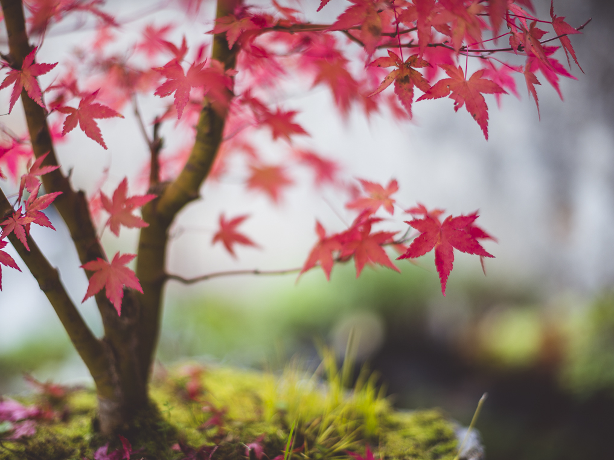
Q1. Distance, the pink maple leaf at column 87, row 117 to the red maple leaf at column 446, row 241, in metres?
A1. 0.143

Q2. What's the distance from my viewpoint to the spot at pixel column 143, row 268, in metres?
A2. 0.233

Q3. Say the depth of the pink maple leaf at column 87, row 117. Answer in metres.
A3. 0.164

Q4. The red maple leaf at column 446, row 241 closer than 0.2 m to the lens? Return a boolean.
A4. true

Q5. Is it more than 0.1 m from the camera to the spot at pixel column 153, row 271? Return a boolean.
A5. true

Q6. From this vantage point, how far off is the spot at pixel column 313, row 44, in metres?
A6. 0.210

Q7. Tell me how far it is between the spot at pixel column 143, row 268 and the spot at pixel column 153, row 271. Answer in metres.
A7. 0.005

